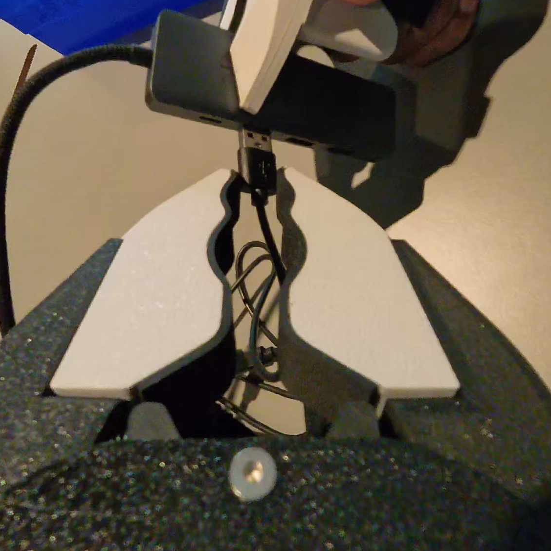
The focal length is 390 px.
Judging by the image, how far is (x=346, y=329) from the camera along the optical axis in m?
0.078

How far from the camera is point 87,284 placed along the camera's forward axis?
0.082m

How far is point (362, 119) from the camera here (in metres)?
0.153

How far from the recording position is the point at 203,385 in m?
0.075

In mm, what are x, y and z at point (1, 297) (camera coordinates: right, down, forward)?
(-103, 7, 146)

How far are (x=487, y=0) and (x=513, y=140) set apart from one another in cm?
9.3

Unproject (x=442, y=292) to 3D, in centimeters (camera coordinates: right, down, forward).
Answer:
(3.5, 0.2, 8.6)

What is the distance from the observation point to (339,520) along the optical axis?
5.2cm

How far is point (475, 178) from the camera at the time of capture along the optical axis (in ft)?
0.633

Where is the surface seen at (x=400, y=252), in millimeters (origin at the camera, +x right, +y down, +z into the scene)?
(29, -7, 95)

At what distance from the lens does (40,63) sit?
457 millimetres

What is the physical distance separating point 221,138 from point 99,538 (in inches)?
10.45

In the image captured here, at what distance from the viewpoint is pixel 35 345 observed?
0.071 meters

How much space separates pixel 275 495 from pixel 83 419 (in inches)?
1.20

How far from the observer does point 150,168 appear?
12.12 inches

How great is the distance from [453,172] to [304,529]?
0.622 feet
